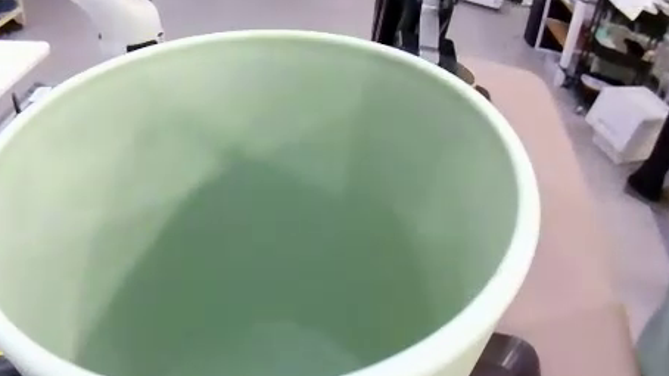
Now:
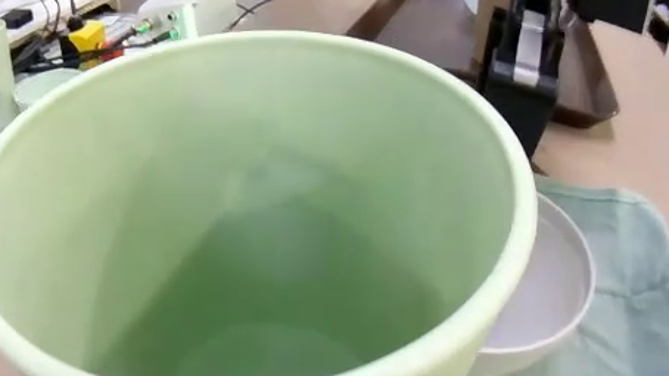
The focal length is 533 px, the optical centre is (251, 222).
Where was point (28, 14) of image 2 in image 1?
out of view
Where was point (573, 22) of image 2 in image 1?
hidden
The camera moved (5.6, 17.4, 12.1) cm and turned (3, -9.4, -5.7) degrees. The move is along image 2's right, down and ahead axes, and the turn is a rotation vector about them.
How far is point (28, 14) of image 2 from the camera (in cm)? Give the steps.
Match in image 1: out of view, so can't triangulate
Estimated depth ≈ 94.5 cm
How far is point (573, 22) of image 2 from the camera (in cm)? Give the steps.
Match in image 1: hidden, so can't triangulate
Estimated depth ≈ 64.6 cm
